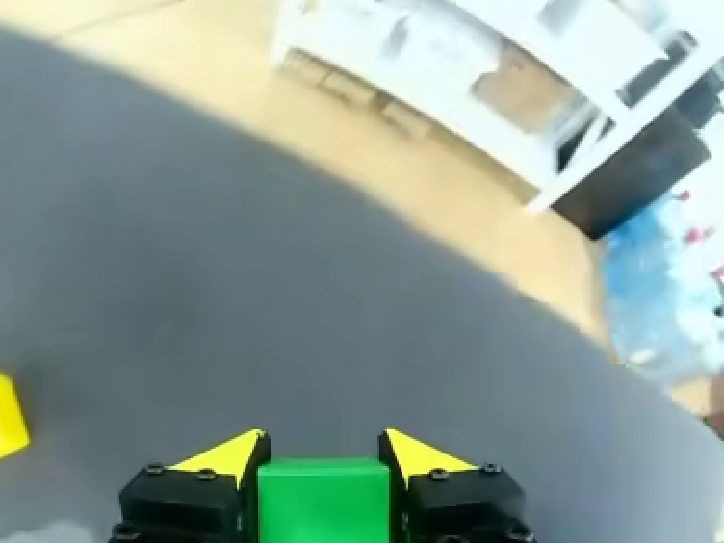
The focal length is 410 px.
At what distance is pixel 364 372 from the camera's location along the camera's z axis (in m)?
0.192

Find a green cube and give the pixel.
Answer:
(322, 522)

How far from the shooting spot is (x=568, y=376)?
0.239m

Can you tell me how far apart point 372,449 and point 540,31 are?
1223 millimetres

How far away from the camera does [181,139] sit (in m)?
0.207

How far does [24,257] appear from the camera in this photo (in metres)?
0.149

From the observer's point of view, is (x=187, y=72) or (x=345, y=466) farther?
(x=187, y=72)

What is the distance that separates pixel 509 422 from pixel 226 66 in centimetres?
144.6

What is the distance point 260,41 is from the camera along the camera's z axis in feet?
4.499

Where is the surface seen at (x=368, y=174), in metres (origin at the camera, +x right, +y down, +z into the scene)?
(0.023, -0.306, 1.259)

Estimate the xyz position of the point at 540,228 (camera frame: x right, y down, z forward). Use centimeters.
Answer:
(67.9, -17.0, 144.6)

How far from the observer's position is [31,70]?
189 millimetres

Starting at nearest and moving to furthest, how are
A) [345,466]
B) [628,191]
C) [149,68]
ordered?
[345,466], [149,68], [628,191]

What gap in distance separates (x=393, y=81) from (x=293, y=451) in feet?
4.318

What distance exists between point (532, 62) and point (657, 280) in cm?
87.4

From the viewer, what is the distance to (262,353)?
0.583 feet

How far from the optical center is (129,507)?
63mm

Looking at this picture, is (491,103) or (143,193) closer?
(143,193)
